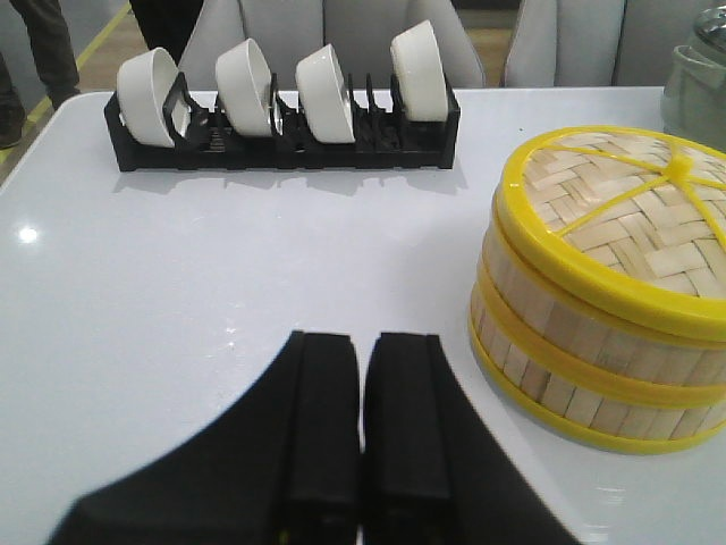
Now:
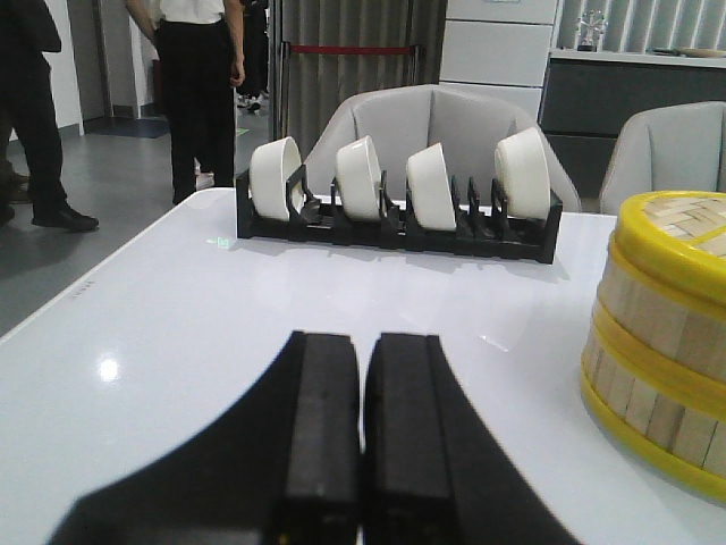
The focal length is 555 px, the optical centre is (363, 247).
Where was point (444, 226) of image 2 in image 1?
[342, 139]
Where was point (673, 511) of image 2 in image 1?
[538, 455]
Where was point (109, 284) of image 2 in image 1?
out of view
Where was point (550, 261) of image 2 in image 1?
[450, 166]
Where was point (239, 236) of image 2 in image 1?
[123, 170]
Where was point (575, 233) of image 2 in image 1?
[477, 120]
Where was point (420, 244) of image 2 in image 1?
[319, 161]
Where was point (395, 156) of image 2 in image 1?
[288, 28]
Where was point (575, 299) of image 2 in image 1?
[473, 213]
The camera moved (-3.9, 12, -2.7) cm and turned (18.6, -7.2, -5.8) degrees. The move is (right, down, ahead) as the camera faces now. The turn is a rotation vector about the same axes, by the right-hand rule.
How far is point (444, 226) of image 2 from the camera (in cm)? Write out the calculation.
In image 1: (342, 139)
Lens distortion: small
Without the rotation = (342, 139) rotated by (-18.6, 7.2, 5.8) degrees = (414, 323)
Parallax in y = 323 − 226 = 97 px
Pixels from centre = 323 − 247 = 76 px
Depth = (focal length × move down − pixels from centre × move ahead) / parallax = (555 × 12 − 76 × (-2.7)) / 97 = (6660 − (-205.2)) / 97 = 6865.2 / 97 = 70.8 cm
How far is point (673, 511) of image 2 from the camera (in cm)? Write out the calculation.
In image 1: (538, 455)
Lens distortion: small
Without the rotation = (538, 455) rotated by (-18.6, 7.2, 5.8) degrees = (629, 747)
Parallax in y = 747 − 511 = 236 px
Pixels from centre = 747 − 247 = 500 px
Depth = (focal length × move down − pixels from centre × move ahead) / parallax = (555 × 12 − 500 × (-2.7)) / 236 = (6660 − (-1350)) / 236 = 8010 / 236 = 33.9 cm
